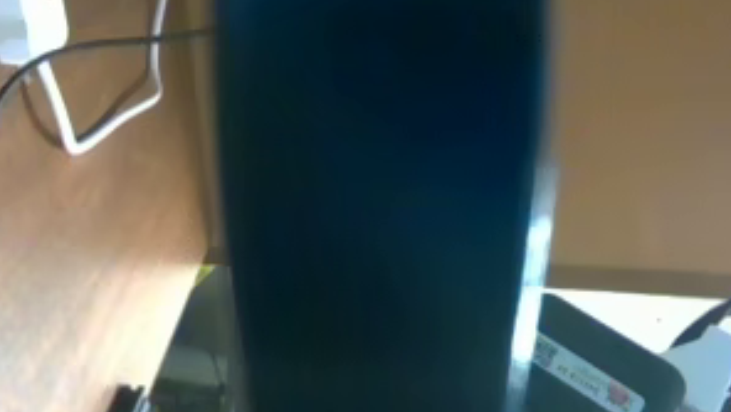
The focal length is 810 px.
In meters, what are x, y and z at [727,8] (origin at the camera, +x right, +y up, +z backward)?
(0.376, 0.205, -0.810)

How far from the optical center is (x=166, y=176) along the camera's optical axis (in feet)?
2.80

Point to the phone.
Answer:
(381, 154)

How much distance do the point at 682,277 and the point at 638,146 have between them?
7.59 inches

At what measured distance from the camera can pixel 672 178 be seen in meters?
0.92

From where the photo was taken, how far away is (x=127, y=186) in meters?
0.74

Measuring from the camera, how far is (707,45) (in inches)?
32.78

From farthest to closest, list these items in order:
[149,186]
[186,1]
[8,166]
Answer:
[186,1], [149,186], [8,166]

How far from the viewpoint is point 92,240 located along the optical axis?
0.67 metres

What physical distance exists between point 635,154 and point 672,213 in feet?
0.31

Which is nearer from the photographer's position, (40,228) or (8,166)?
(8,166)

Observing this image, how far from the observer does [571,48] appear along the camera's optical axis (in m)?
0.85

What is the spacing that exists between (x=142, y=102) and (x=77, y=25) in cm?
14.8

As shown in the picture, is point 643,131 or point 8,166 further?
point 643,131

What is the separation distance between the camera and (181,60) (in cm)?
88.9

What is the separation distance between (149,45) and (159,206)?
16.5 centimetres

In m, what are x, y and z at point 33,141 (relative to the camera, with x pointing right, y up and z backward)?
(-0.229, 0.045, -0.560)

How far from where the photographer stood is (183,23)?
885mm
